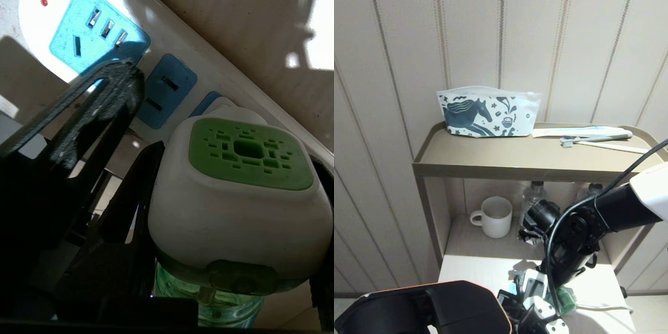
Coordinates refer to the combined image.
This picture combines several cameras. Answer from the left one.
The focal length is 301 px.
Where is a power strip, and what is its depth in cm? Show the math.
Pixel: (186, 78)
Opposite edges: (145, 140), (213, 48)
Span in pixels = √((213 − 145)² + (140 − 48)²) = 114 px
Real span ≈ 5.4 cm
Depth = focal length × real span / span in pixels = 301 × 5.4 / 114 = 14.3 cm
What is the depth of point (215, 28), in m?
0.146
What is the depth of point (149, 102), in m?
0.140
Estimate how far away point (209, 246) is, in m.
0.074
